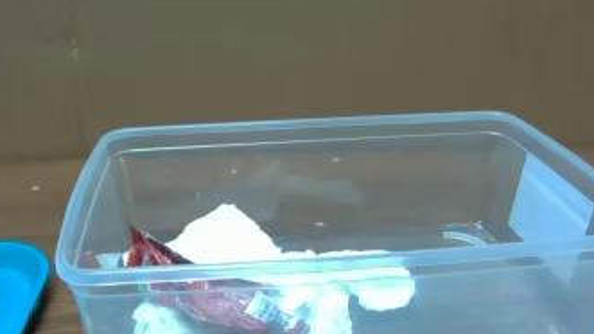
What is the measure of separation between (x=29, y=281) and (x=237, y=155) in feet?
0.585

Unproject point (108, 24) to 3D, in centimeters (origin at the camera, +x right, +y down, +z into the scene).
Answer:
(-18.7, -14.2, 56.7)

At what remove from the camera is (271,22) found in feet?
1.915

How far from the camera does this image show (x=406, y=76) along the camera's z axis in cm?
62.3

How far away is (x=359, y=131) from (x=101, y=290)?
0.242 meters

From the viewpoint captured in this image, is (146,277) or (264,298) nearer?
(146,277)

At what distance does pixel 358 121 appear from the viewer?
45.1cm

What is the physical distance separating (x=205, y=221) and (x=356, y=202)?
0.124 m

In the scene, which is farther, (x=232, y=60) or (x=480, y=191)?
(x=232, y=60)

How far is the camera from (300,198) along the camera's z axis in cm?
47.0

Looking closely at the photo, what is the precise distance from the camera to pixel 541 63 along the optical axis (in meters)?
0.632

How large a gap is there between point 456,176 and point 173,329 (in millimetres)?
277

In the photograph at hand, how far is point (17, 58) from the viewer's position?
57.3 centimetres

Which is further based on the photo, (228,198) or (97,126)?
(97,126)

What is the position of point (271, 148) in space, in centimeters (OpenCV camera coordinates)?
(-2.0, -1.4, 44.5)

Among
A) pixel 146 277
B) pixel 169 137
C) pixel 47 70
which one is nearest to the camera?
pixel 146 277

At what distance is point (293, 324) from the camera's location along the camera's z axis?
30.7 centimetres

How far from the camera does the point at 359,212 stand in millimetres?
484

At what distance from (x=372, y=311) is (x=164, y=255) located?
0.498 feet

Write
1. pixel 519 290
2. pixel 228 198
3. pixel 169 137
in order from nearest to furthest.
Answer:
pixel 519 290, pixel 169 137, pixel 228 198

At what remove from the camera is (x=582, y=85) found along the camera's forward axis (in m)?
0.648

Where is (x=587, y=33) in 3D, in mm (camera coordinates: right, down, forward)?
(301, -139, 622)

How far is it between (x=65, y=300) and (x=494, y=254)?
0.945 feet
